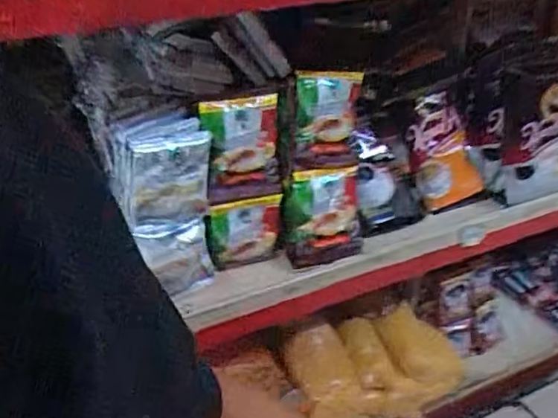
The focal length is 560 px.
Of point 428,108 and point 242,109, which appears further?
point 428,108

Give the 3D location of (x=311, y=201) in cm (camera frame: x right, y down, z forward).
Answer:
(3.9, -0.9, 67.3)

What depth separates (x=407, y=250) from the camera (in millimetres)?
754

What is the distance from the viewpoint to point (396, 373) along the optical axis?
3.229 ft

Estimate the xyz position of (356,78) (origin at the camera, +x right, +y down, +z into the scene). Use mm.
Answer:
(91, -153, 652)

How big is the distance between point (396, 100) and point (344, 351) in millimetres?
438

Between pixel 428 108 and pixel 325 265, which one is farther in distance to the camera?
pixel 428 108

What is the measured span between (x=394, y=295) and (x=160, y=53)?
74.5 cm

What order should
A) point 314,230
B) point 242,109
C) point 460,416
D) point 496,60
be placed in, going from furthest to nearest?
point 460,416
point 496,60
point 314,230
point 242,109

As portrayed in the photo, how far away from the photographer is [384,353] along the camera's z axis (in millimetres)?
972

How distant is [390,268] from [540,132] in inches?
11.10

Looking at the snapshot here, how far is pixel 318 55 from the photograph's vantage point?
785 mm

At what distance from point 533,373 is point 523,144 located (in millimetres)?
592

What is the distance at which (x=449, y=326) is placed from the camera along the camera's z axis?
3.640 ft

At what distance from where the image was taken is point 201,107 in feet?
1.982

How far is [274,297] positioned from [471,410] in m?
0.609

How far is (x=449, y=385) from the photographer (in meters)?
1.032

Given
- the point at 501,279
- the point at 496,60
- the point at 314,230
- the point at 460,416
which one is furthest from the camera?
the point at 501,279

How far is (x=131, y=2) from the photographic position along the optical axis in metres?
0.468

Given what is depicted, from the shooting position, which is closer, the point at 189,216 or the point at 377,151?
the point at 189,216

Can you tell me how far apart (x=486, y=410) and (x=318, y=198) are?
2.226 ft

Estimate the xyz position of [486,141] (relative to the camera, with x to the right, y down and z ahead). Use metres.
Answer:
(0.309, -0.100, 0.832)

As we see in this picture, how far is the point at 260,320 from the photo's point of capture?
685mm
